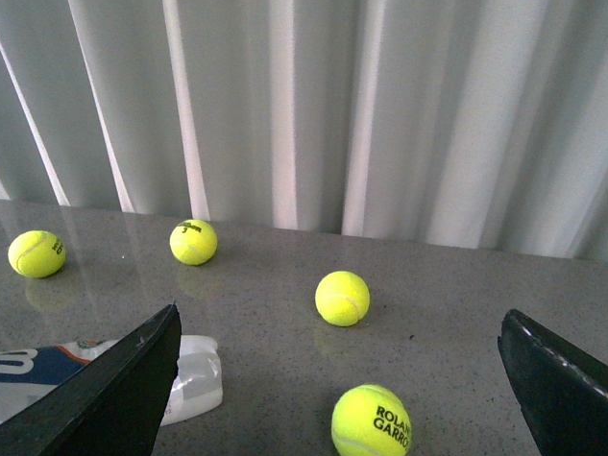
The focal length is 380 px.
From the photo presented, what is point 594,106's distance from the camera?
0.53 meters

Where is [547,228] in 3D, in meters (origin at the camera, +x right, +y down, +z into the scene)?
(0.412, 0.002, 0.641)

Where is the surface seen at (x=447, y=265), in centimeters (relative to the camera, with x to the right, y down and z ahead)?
(22.9, 6.0, 61.1)

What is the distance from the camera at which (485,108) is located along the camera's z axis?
0.55 m

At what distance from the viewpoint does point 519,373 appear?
0.300ft

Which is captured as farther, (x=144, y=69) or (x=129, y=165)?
(x=129, y=165)

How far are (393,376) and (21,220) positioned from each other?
0.71 m

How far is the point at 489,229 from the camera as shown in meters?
0.68

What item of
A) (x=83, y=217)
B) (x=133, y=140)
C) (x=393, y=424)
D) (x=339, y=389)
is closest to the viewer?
(x=393, y=424)

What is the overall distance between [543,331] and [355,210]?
0.58m

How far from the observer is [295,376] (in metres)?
0.42

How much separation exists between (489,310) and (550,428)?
0.49m

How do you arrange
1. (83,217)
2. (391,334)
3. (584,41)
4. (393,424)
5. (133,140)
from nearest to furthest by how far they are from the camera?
(393,424)
(391,334)
(584,41)
(133,140)
(83,217)

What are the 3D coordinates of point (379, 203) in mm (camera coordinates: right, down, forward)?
(130, -43, 657)

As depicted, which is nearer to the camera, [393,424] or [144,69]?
[393,424]

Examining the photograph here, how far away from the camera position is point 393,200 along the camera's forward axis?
0.66m

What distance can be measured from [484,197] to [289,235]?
0.33 metres

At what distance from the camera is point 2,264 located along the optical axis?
0.59 m

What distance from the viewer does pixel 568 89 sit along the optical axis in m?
0.54

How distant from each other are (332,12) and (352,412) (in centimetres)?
49.6

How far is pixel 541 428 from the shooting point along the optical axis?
0.08 m

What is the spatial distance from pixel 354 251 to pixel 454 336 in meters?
0.22
